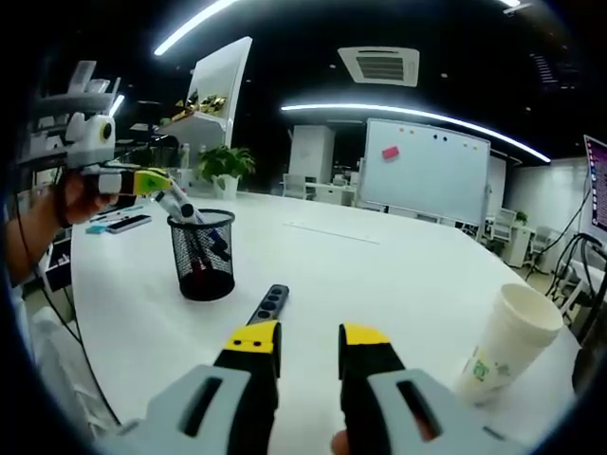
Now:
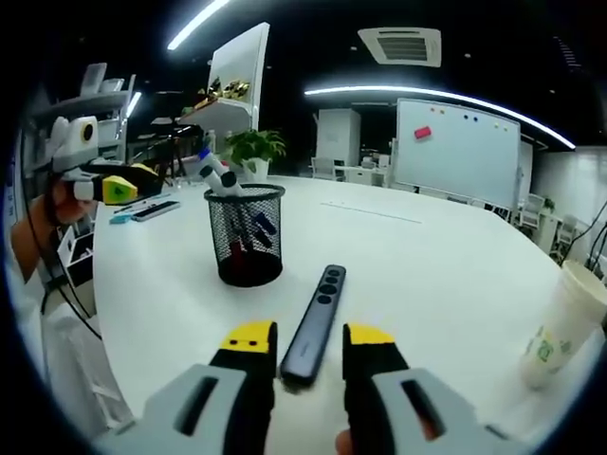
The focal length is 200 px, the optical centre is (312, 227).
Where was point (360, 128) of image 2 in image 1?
[334, 145]
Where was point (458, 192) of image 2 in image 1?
[426, 211]
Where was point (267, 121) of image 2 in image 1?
[241, 136]
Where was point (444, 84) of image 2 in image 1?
[419, 104]
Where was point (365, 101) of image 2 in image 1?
[340, 119]
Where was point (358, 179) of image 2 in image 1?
[329, 197]
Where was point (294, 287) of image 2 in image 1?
[244, 302]
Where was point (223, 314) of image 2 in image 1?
[182, 323]
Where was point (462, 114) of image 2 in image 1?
[431, 134]
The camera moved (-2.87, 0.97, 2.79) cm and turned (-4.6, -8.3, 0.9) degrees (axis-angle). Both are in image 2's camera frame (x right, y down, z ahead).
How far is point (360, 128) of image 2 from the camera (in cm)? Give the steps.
In image 1: (334, 145)
Lens distortion: too large to triangulate
Depth: about 557.8 cm
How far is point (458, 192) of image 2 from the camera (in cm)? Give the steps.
In image 1: (426, 211)
Lens distortion: too large to triangulate
Depth: about 99.6 cm
